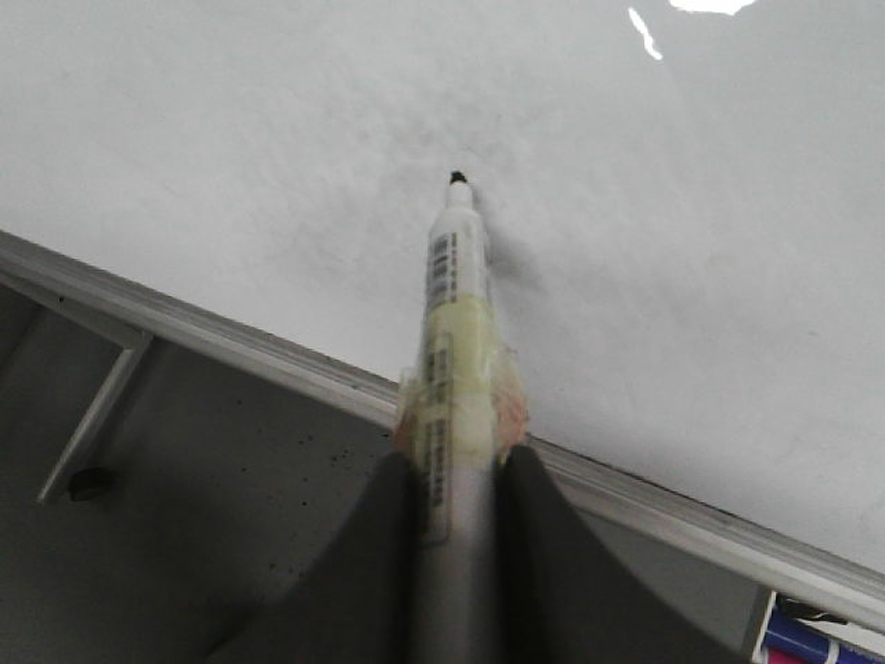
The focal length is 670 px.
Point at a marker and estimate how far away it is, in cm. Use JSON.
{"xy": [452, 435], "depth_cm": 11.6}
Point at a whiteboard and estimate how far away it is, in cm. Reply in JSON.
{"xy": [244, 158], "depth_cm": 22.6}
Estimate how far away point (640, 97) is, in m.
0.167
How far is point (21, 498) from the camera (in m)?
1.170
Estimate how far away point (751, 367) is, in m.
0.189
